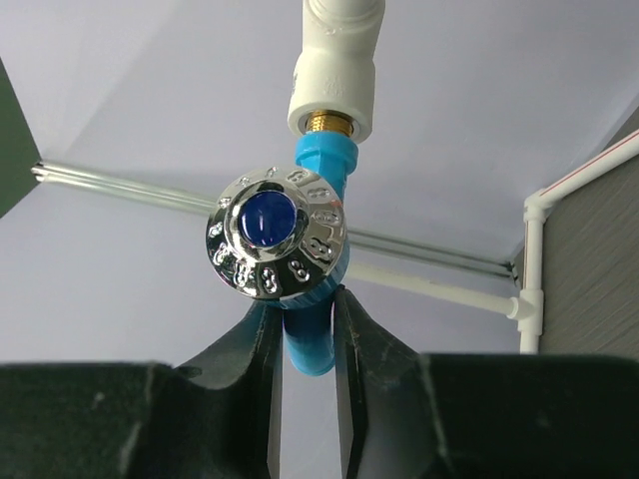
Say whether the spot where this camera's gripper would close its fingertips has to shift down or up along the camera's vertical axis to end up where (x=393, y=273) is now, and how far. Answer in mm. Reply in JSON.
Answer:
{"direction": "down", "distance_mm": 31}

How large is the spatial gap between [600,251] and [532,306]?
138 mm

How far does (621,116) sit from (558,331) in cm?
30.1

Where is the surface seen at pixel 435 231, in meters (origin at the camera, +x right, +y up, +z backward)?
(0.225, 0.020, -0.764)

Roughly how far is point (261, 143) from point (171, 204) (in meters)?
0.227

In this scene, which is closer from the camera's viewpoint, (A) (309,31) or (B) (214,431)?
(B) (214,431)

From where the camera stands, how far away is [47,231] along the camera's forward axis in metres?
0.688

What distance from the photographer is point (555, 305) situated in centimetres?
55.7

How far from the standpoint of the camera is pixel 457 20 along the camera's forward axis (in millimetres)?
494

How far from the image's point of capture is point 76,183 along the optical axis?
0.739 meters

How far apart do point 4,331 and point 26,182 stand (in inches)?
11.80

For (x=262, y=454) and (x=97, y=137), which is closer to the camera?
(x=262, y=454)

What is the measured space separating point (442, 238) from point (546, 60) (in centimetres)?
35.5

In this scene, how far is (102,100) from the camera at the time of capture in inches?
25.21

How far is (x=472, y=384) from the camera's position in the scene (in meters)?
0.033

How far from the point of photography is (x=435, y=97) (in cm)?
57.1

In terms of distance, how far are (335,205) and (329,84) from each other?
0.081m

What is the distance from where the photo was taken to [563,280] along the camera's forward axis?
550mm

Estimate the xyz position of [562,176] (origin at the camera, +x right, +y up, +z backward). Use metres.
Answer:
(0.394, 0.106, -0.631)

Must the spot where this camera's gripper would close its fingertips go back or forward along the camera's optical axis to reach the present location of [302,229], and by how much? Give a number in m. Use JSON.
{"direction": "back", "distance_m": 0.046}

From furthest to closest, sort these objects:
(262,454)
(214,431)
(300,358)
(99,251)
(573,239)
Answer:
(99,251), (573,239), (300,358), (262,454), (214,431)

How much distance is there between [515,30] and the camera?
1.622 feet

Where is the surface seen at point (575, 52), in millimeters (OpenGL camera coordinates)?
(331, 246, -504)

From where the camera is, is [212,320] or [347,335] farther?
[212,320]

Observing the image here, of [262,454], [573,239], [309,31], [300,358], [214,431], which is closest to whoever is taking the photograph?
[214,431]

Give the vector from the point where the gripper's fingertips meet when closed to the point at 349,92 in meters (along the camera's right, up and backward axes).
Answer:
(0.016, 0.082, -0.019)

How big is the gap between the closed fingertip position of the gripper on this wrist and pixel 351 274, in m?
0.450
